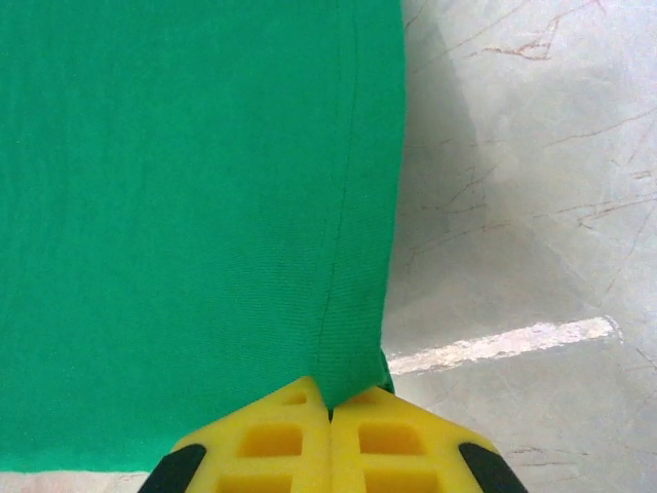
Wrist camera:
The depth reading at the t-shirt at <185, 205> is 17 centimeters.
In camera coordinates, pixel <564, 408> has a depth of 13 centimeters.
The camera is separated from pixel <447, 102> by 12 centimeters.
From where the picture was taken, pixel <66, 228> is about 20 centimeters away.
